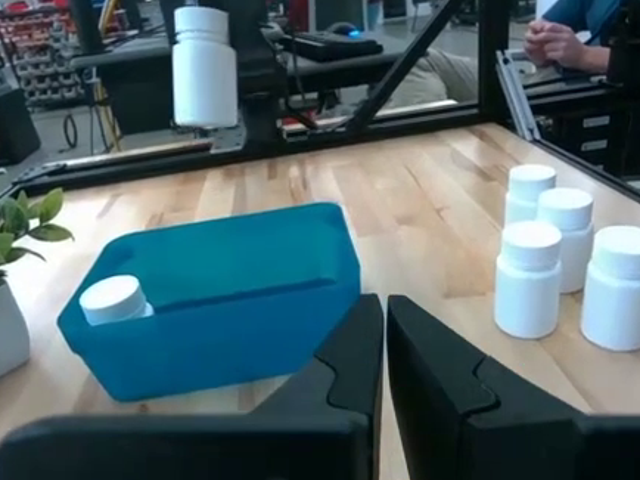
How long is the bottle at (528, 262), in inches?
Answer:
3.1 inches
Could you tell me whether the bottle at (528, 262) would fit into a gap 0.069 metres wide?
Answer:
Yes
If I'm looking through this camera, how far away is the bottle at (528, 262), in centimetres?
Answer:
29.9 centimetres
